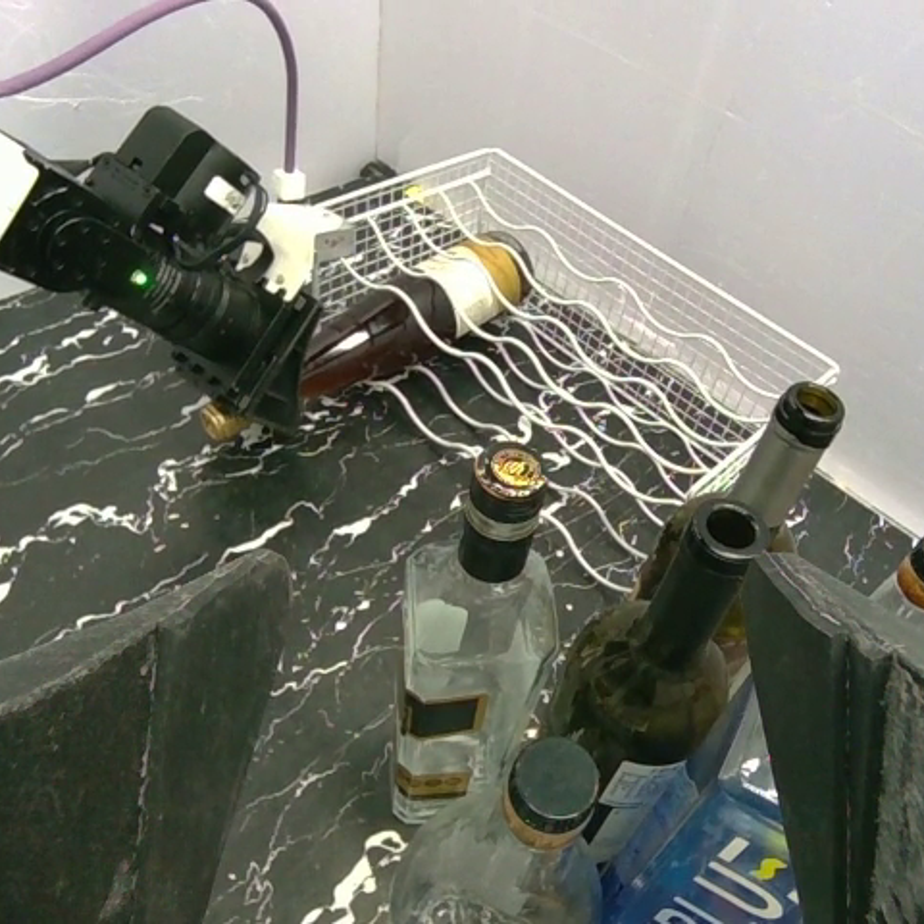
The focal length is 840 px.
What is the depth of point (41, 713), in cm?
7.7
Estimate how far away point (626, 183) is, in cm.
79.7
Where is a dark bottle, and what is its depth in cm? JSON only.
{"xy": [641, 692], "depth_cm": 34.9}
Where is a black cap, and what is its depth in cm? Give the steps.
Position in the image: (551, 774)
Endpoints: (542, 833), (561, 738)
Size in pixels = √((561 - 542)² + (833 - 738)²) = 97 px
Real size ≈ 2.9 cm
Depth = focal length · real size / size in pixels = 840 · 2.9 / 97 = 25.1 cm
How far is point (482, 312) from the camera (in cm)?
74.7
